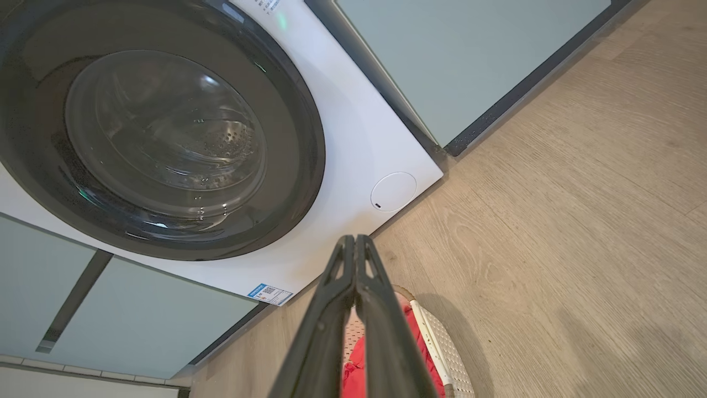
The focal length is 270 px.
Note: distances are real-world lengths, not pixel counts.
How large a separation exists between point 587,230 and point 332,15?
0.52 m

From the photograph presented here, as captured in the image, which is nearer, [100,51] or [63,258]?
[100,51]

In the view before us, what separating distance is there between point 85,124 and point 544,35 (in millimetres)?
817

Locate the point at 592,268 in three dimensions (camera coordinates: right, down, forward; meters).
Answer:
(0.358, 0.105, 0.391)

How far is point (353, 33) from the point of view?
426 millimetres

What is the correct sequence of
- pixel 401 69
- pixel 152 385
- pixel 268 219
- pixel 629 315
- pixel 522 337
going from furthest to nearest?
pixel 152 385 > pixel 268 219 > pixel 401 69 > pixel 522 337 > pixel 629 315

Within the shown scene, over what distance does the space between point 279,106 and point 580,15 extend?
599mm

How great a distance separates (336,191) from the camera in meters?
0.58

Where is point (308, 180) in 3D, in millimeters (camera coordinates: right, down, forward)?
(-80, -31, 505)

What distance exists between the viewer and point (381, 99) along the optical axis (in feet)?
1.61

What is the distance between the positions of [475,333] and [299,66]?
525 mm

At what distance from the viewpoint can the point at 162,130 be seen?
45.4cm

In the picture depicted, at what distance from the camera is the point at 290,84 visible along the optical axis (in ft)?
1.31

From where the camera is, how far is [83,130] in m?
0.41

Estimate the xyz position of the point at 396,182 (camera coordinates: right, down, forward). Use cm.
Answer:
(10.0, -3.3, 61.3)

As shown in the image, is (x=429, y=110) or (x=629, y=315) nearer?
(x=629, y=315)

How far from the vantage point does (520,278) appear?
1.479ft

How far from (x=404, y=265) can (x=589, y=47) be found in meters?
0.64

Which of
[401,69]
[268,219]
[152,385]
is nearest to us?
[401,69]

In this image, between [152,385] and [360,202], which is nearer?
[360,202]

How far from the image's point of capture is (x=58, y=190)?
0.42 metres

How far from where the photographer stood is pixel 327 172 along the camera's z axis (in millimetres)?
548

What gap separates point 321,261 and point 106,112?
20.56 inches
